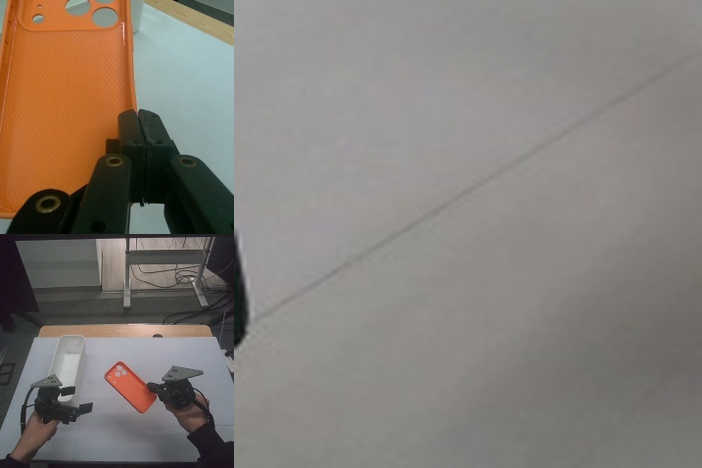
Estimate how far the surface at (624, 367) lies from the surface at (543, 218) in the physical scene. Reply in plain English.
Going straight from the surface at (543, 218) to the surface at (624, 367) covers 6.0 centimeters.

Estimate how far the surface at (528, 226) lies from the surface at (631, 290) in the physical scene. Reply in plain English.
Going straight from the surface at (631, 290) to the surface at (528, 226) covers 4.2 centimeters.

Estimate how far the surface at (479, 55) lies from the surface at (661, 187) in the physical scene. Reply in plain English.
Going straight from the surface at (661, 187) to the surface at (479, 55) covers 8.8 centimeters.

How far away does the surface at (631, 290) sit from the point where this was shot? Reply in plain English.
Measured from the camera, the surface at (631, 290) is 28.3 centimeters away.

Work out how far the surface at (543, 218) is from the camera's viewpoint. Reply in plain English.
Seen from the camera, the surface at (543, 218) lies at a depth of 29.1 centimeters.

